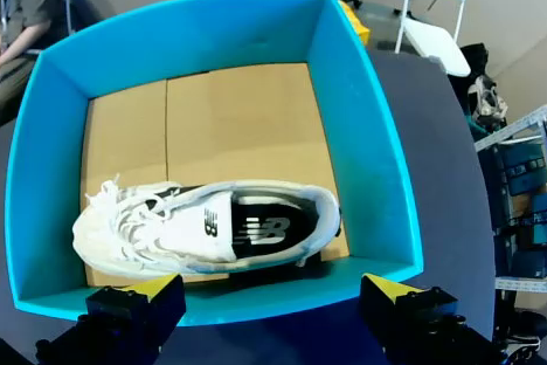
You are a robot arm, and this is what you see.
Which side edge of the frame is the shoebox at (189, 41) closest to: right or left?
Left.

If a loop walks image rows from top to bottom, which of the black insole or the shoebox does it hit last?
The black insole.

Counting pixel columns from the left edge, does the shoebox come after the middle column?
No.

Would a depth camera at this viewpoint give the shoebox a greater depth reading than the shoe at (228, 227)?
Yes.

